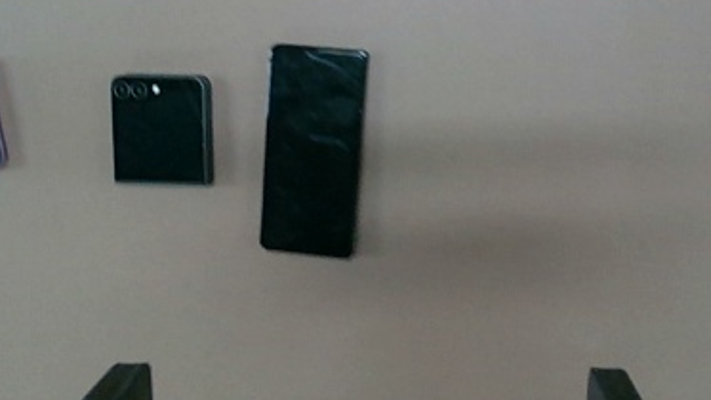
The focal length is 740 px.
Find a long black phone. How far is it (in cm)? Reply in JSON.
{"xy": [317, 92], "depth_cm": 54.0}
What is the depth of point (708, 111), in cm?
53.1
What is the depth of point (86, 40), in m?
0.553
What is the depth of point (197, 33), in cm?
54.7
